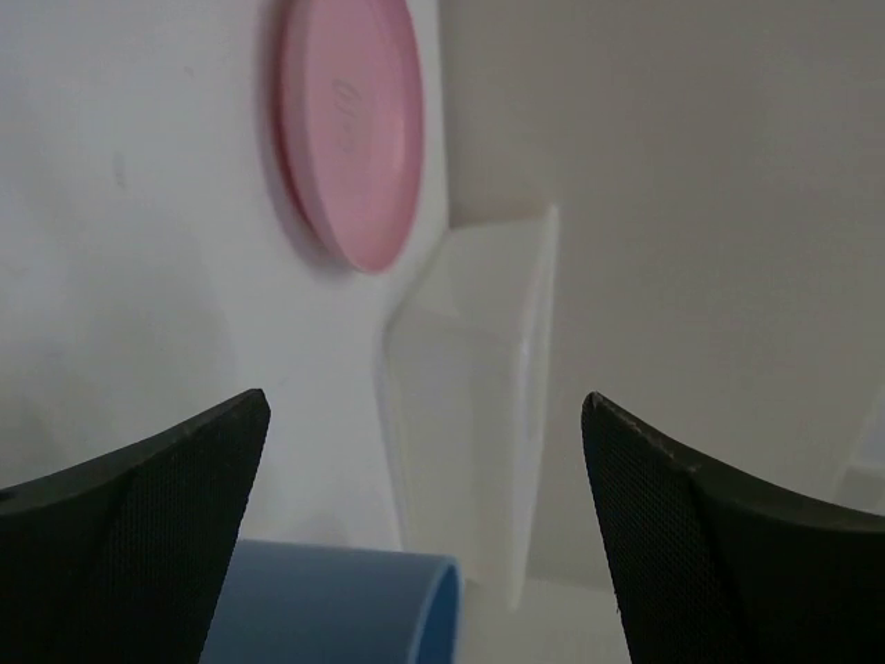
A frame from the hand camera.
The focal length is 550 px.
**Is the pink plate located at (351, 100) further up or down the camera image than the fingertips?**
up

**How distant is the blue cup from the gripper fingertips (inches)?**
3.0

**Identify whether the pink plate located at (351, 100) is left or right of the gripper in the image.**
left

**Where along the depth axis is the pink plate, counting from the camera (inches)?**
13.7

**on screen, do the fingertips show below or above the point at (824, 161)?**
below

